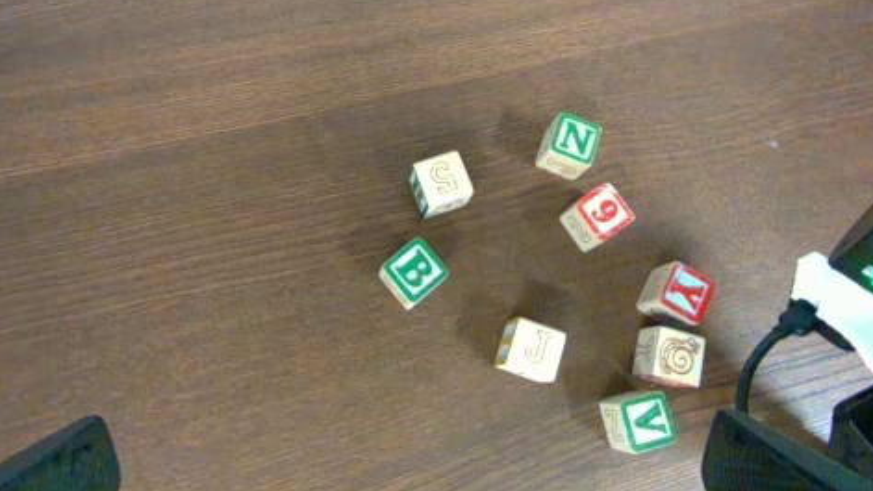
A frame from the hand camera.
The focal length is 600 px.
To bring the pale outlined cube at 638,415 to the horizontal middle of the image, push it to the left.
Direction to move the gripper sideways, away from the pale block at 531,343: left.
